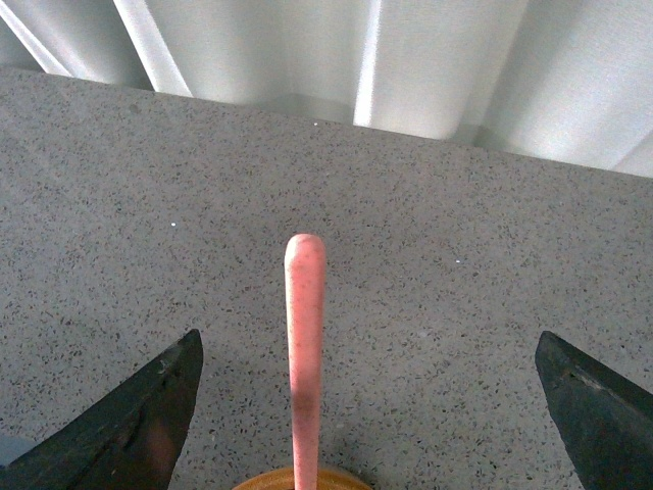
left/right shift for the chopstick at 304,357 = 0.5 in left.
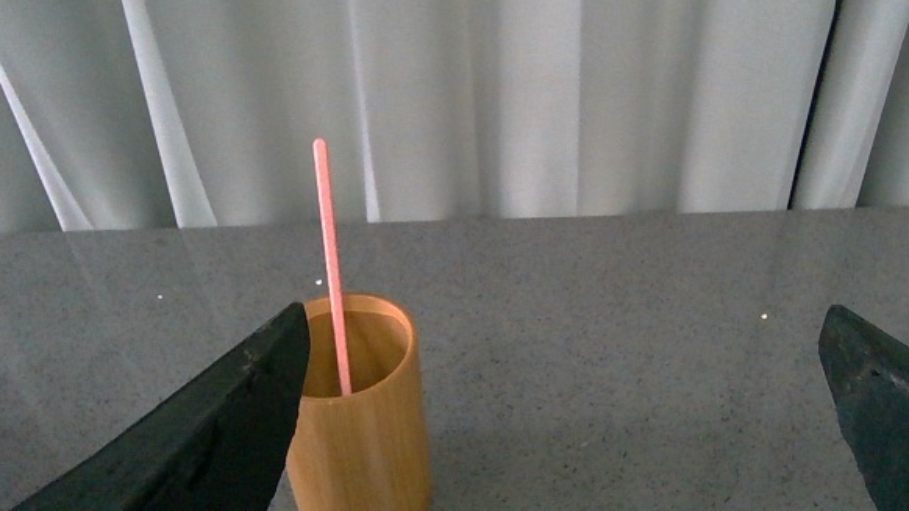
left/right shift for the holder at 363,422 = 3.0 in left.
